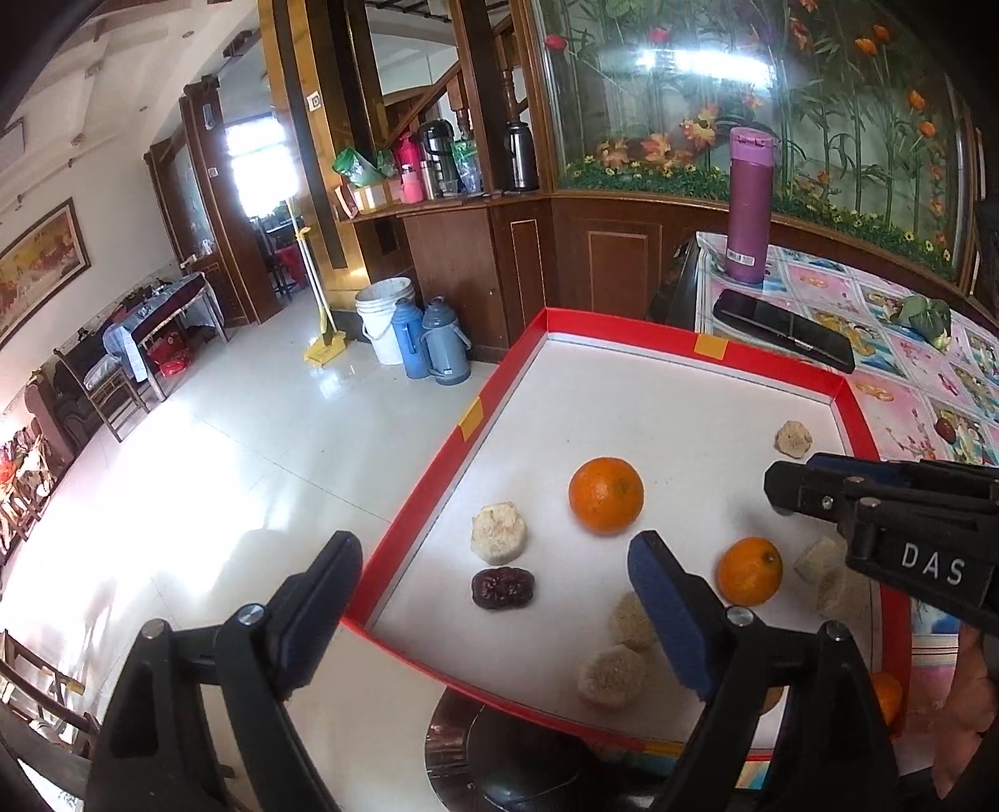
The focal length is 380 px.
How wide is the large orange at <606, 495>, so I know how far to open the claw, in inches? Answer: Approximately 1.3 inches.
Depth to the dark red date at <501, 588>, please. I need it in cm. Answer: Maybe 14.6 centimetres.
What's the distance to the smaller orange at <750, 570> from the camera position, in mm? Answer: Close to 125 millimetres.
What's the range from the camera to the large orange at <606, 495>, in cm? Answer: Roughly 15.7 centimetres from the viewpoint.
